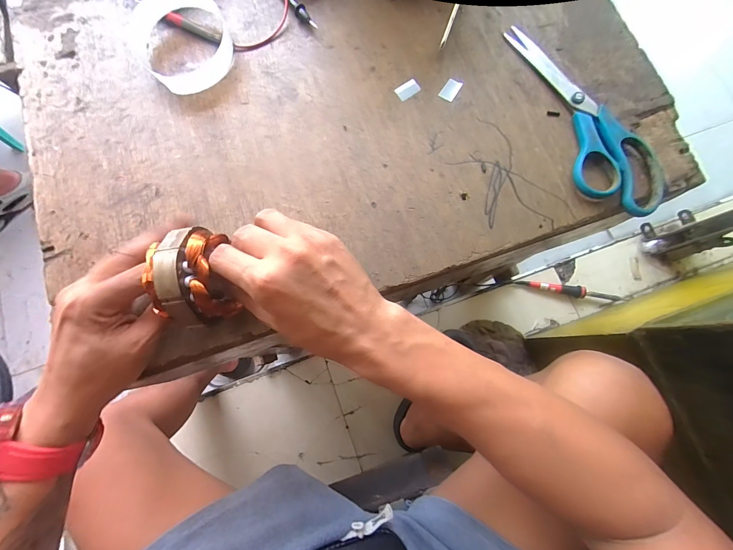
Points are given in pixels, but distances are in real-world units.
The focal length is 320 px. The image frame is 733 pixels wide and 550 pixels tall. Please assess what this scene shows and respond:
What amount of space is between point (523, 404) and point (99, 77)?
51.7cm

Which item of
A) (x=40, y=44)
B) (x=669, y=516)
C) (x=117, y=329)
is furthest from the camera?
(x=40, y=44)

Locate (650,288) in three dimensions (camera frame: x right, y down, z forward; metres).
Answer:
(0.691, 0.033, 0.773)

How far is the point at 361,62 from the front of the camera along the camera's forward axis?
1.126 ft

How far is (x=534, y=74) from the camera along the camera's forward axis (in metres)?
0.335

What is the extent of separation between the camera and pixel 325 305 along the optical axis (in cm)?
20.8

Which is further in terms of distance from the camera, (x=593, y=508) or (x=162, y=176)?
(x=162, y=176)

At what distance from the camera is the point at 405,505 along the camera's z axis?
1.414ft

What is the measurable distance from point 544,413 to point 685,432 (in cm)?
33.6

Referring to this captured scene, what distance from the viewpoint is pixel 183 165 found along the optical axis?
0.323 metres

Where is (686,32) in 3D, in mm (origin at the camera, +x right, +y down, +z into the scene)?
(1065, -806, 1056)

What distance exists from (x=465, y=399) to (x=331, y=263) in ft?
0.429

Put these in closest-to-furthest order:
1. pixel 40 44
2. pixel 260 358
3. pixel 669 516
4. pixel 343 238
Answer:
pixel 669 516, pixel 343 238, pixel 40 44, pixel 260 358

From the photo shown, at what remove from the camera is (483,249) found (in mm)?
297

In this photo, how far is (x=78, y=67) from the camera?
0.348m

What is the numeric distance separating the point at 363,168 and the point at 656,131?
30.0 cm

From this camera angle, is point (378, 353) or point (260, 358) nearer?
point (378, 353)

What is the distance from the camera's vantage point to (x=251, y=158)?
324 mm

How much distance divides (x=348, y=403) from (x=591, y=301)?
62.7 centimetres

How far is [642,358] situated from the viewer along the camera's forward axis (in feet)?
1.372

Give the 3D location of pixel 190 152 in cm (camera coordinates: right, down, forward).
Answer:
(-18.1, -12.6, 32.6)

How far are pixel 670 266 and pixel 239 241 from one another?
102.6cm

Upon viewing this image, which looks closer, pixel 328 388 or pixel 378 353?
pixel 378 353
